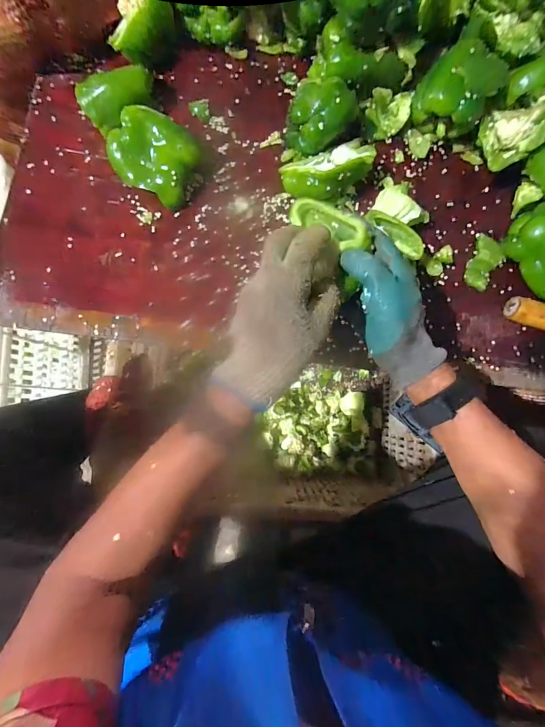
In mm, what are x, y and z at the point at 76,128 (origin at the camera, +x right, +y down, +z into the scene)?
(-268, -321, 453)

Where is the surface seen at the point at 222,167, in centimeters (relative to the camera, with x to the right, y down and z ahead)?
(-6.8, -26.9, 45.5)

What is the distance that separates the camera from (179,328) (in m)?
0.431

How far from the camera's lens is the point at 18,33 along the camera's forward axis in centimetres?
41.4

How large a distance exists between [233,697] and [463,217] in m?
0.547

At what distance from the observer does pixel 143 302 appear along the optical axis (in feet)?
1.420

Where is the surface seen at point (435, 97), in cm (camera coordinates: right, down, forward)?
(19.5, -31.8, 39.7)

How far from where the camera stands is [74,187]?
448mm

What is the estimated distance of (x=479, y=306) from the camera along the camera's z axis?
1.427 feet

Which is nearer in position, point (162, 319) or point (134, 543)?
point (134, 543)

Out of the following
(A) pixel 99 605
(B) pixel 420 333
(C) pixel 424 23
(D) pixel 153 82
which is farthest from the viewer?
(D) pixel 153 82

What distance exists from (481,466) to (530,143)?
387 mm

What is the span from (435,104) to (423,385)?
1.163 feet

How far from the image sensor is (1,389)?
50.5cm

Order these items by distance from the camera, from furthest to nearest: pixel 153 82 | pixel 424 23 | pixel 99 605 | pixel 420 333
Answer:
pixel 153 82 > pixel 424 23 > pixel 420 333 > pixel 99 605

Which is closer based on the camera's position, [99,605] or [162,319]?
[99,605]

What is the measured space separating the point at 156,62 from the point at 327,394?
0.635 metres

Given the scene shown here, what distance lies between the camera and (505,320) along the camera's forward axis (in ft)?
1.420

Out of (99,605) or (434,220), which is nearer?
(99,605)

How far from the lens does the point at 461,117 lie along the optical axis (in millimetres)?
397

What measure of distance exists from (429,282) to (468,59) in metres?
0.244

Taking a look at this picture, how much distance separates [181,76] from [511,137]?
43.8 cm

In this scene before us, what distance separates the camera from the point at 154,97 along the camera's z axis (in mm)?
454
